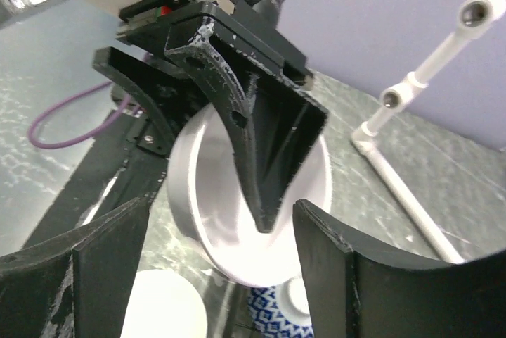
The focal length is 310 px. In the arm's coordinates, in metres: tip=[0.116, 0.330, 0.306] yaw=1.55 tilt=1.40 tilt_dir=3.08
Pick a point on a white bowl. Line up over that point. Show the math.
White bowl: pixel (250, 255)
Going straight down, the gripper lands at: (175, 286)
Error right in the picture ≈ 0.030 m
Error up in the picture ≈ -0.010 m (measured in the arm's xy plane; from this camera angle, the point appears above the landing spot)
Picture right, in the arm's axes = (cos(yaw), sin(yaw)) = (cos(1.55), sin(1.55)) = (0.021, 1.000)
Picture up, in the arm's axes = (-sin(yaw), cos(yaw)) = (-1.000, 0.021)
Move = error right × picture right + error up × picture up = 0.030 × (0.021, 1.000) + (-0.010) × (-1.000, 0.021) = (0.011, 0.030) m
Target = tip + move = (0.116, 0.330) + (0.011, 0.030) = (0.127, 0.360) m
Length of the move = √(0.011² + 0.030²) = 0.032 m
Already lined up (within 0.02 m)? 0.032 ≥ 0.02, so no
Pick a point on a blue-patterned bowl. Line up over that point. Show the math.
Blue-patterned bowl: pixel (280, 311)
Going straight down, the gripper lands at: (175, 286)
Error right in the picture ≈ 0.124 m
Error up in the picture ≈ -0.024 m
Picture right, in the arm's axes = (cos(yaw), sin(yaw)) = (cos(1.55), sin(1.55)) = (0.021, 1.000)
Picture up, in the arm's axes = (-sin(yaw), cos(yaw)) = (-1.000, 0.021)
Move = error right × picture right + error up × picture up = 0.124 × (0.021, 1.000) + (-0.024) × (-1.000, 0.021) = (0.027, 0.123) m
Target = tip + move = (0.116, 0.330) + (0.027, 0.123) = (0.143, 0.453) m
Length of the move = √(0.027² + 0.123²) = 0.126 m
Already lined up (within 0.02 m)? 0.126 ≥ 0.02, so no
